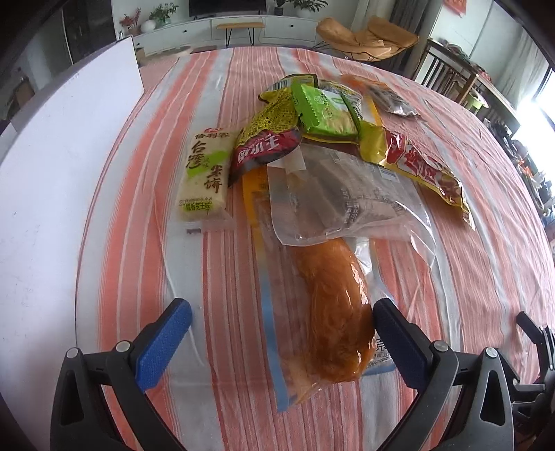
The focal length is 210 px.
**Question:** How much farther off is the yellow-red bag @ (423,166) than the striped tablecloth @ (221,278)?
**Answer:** 3.5 centimetres

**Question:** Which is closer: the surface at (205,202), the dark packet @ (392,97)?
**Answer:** the surface at (205,202)

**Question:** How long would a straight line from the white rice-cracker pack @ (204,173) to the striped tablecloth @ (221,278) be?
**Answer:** 7.1 centimetres

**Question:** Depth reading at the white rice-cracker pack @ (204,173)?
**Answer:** 13.4 centimetres

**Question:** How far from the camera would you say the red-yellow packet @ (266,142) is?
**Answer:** 13.3 centimetres

